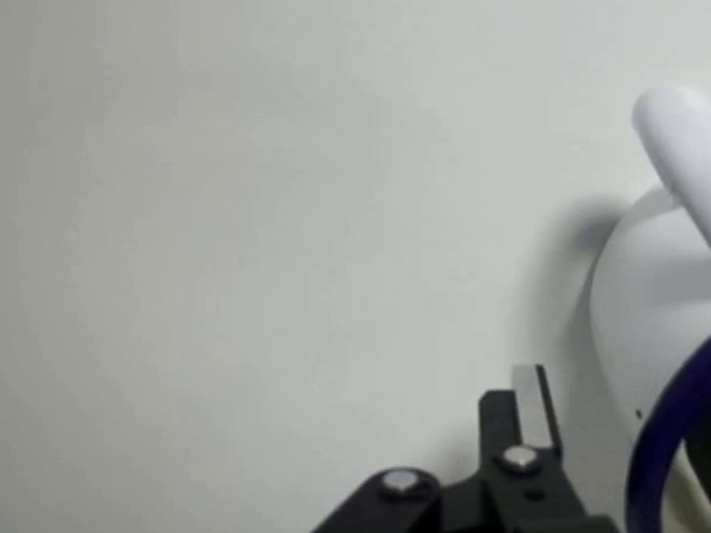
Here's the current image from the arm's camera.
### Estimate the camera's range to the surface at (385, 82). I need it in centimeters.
Looks like 19.6 cm.

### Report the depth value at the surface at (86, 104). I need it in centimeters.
Its depth is about 20.6 cm.

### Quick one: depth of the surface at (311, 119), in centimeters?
Maybe 20.1 cm.

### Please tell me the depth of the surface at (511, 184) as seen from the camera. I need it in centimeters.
It's roughly 20.1 cm from the lens.

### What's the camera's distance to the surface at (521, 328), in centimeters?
21.7 cm or so.

